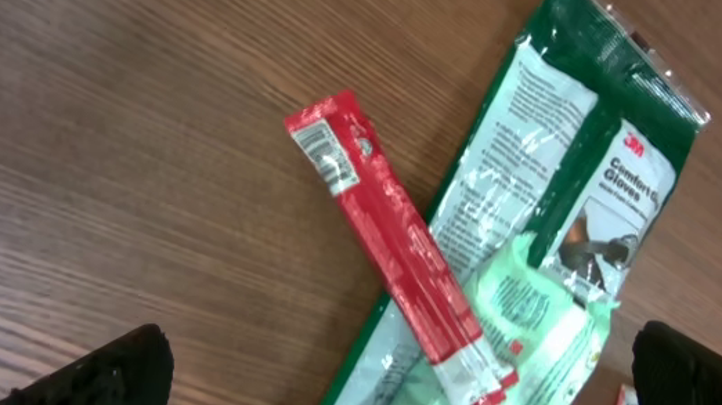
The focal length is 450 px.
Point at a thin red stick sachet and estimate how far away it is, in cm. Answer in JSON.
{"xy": [331, 129], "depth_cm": 19.0}
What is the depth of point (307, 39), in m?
0.189
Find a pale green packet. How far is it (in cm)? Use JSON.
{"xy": [547, 333], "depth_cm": 20.3}
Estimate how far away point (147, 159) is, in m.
0.173
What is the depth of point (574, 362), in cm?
20.7
